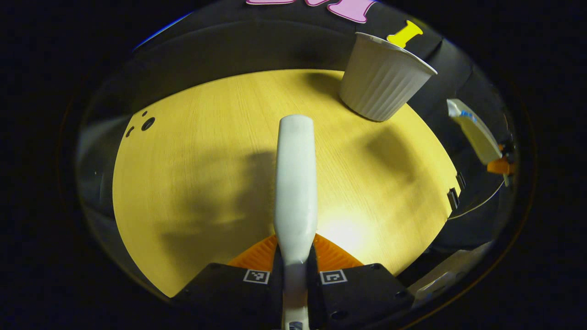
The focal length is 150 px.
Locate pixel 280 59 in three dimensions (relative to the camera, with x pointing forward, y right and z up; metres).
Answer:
(0.293, -0.036, 0.333)

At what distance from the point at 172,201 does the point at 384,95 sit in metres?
0.482

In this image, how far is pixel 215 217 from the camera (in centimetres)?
20.0

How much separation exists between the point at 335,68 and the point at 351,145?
1.143 ft

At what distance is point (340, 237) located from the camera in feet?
0.669

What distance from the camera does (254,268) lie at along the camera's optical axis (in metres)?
0.076

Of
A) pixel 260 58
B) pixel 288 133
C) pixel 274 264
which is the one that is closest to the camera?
pixel 274 264

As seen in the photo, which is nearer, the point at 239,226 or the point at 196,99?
the point at 239,226

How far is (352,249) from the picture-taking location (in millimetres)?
196

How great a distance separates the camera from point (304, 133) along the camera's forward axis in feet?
0.435

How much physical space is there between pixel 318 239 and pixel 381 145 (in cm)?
27.9

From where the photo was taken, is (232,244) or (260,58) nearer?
(232,244)

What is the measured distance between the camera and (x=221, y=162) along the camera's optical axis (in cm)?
23.1

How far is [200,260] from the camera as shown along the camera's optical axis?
160mm

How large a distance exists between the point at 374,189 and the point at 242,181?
9.26 inches

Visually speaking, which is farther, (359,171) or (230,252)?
(359,171)

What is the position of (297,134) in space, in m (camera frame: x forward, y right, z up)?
(0.131, 0.003, 0.034)

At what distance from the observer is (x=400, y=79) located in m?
0.173

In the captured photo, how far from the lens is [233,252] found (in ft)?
0.587

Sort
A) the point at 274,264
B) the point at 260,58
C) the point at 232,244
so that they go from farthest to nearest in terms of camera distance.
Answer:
1. the point at 260,58
2. the point at 232,244
3. the point at 274,264

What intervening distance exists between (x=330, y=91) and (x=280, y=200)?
14.32 inches

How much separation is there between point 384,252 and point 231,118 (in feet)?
1.408

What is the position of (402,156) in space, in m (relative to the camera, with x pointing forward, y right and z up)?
(0.287, 0.267, 0.029)
